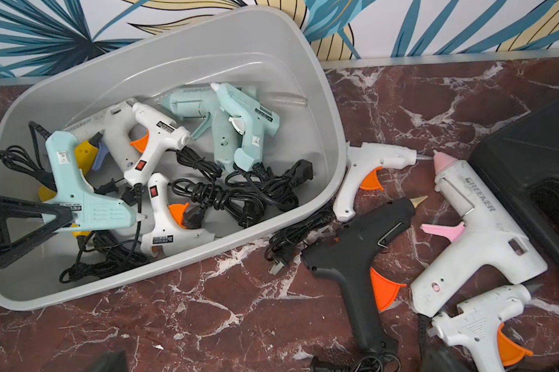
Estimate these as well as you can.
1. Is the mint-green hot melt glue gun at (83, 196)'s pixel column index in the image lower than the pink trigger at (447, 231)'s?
yes
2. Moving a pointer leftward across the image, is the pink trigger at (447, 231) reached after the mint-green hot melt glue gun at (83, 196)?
no
